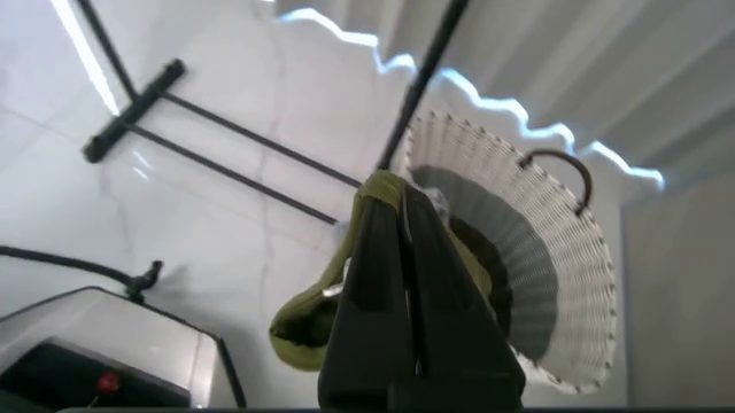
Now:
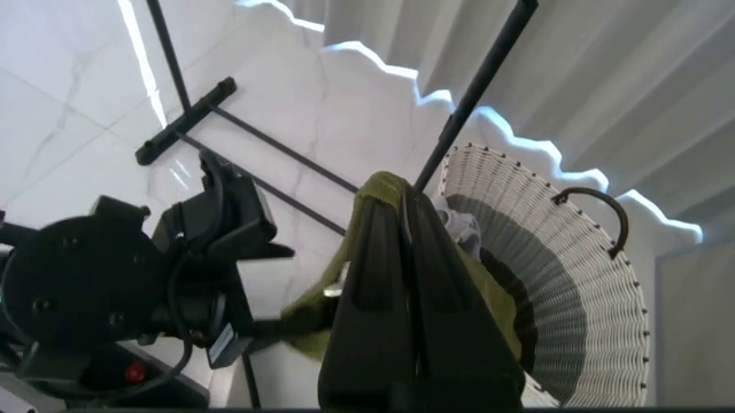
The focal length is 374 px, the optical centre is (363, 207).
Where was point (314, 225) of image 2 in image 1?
[283, 208]
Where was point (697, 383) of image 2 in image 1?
[660, 322]
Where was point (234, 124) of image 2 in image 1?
[188, 110]
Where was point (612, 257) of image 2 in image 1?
[578, 216]
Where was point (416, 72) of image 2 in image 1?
[375, 38]
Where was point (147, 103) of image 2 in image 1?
[92, 94]
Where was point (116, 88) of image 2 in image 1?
[51, 81]
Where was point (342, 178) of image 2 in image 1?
[309, 157]
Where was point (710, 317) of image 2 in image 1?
[670, 259]
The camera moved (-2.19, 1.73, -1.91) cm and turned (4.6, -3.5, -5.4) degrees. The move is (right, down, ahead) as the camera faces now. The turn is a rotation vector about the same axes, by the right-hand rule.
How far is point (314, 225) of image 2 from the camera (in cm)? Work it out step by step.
Match in image 1: (283, 208)
Lens distortion: small
Without the rotation = (283, 208) rotated by (-4.6, 3.5, 5.4) degrees = (305, 231)
Parallax in x = 305 - 314 = -9 px, too small to triangulate
Depth by eye: about 108.0 cm
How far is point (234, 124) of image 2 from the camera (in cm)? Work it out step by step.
Match in image 1: (188, 110)
Lens distortion: small
Without the rotation = (188, 110) rotated by (-4.6, 3.5, 5.4) degrees = (226, 129)
Parallax in x = 226 - 234 = -8 px, too small to triangulate
Depth by eye: about 119.1 cm
